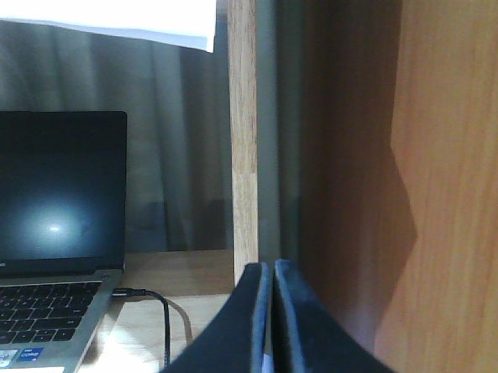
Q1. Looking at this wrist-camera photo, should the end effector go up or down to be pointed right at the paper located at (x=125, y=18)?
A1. up

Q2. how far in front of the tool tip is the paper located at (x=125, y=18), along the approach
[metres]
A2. approx. 0.114 m

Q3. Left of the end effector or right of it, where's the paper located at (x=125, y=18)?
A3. left

